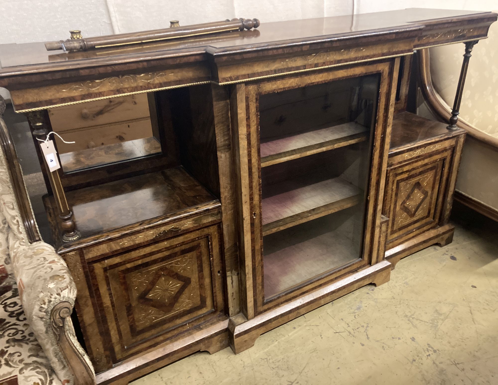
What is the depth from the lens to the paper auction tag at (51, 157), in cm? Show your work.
Opposite edges: (45, 141), (55, 170)
Real size across the line of sight ≈ 6.8 cm
Apparent size = √((55 - 45)² + (170 - 141)²) = 31 px
Focal length ≈ 400 px
Distance from the camera = focal length × real size / apparent size = 400 × 6.8 / 31 = 87.7 cm
